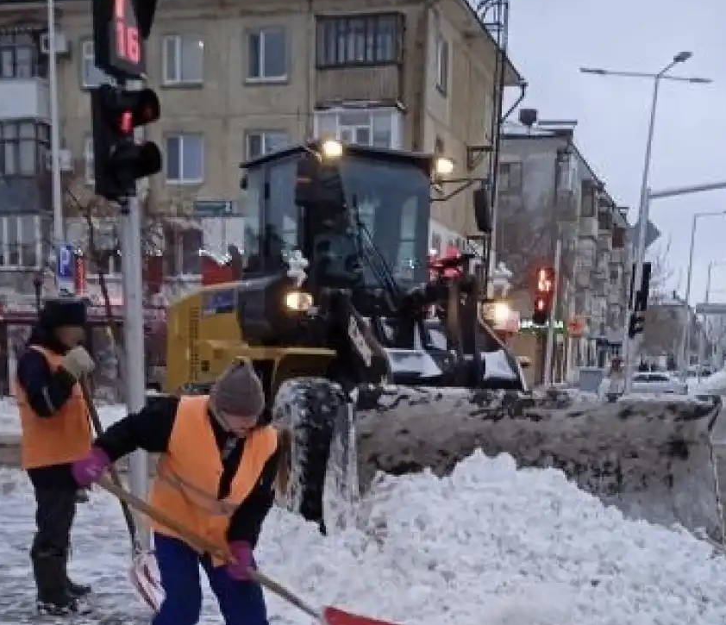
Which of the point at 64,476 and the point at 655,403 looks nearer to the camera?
the point at 64,476

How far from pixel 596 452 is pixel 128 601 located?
133 inches

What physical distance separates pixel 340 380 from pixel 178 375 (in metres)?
2.78

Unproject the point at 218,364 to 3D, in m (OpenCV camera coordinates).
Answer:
(-1.34, 0.48, 8.78)

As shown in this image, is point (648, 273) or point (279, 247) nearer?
point (279, 247)

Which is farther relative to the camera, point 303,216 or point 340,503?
point 303,216

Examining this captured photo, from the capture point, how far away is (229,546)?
4059mm

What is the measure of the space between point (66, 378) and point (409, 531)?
7.52 feet

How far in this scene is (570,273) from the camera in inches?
1705

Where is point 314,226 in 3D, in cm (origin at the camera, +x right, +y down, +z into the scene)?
(-43, -76, 838)

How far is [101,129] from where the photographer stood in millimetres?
5644

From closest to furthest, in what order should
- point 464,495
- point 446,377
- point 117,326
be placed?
point 464,495
point 446,377
point 117,326

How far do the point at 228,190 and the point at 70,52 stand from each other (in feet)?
21.0

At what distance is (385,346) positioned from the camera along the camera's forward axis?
8212 mm

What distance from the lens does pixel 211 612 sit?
213 inches

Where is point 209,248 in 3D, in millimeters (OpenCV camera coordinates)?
(-4429, -1832, 27252)

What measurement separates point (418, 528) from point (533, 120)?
34.9 meters

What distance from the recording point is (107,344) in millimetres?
24254

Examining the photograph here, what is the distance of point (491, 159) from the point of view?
21202mm

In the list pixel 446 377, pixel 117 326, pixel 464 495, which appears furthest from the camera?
pixel 117 326

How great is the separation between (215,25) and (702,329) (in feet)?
135

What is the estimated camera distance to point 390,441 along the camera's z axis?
674cm

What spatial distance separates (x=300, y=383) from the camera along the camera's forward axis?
21.2 ft
